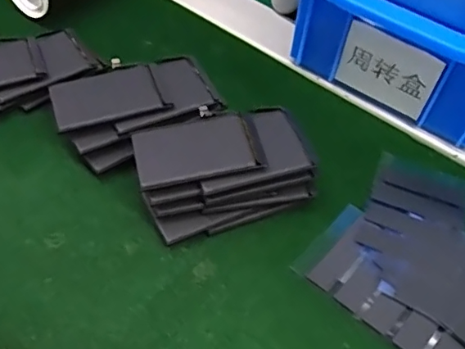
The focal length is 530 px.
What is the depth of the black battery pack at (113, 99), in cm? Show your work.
Opposite edges: (53, 111), (156, 86)
Physical span ≈ 5.5 cm
Span in the image = √((156 - 53)² + (111 - 86)²) = 106 px
Distance from the camera = focal length × physical span / span in the image = 530 × 5.5 / 106 = 27.5 cm
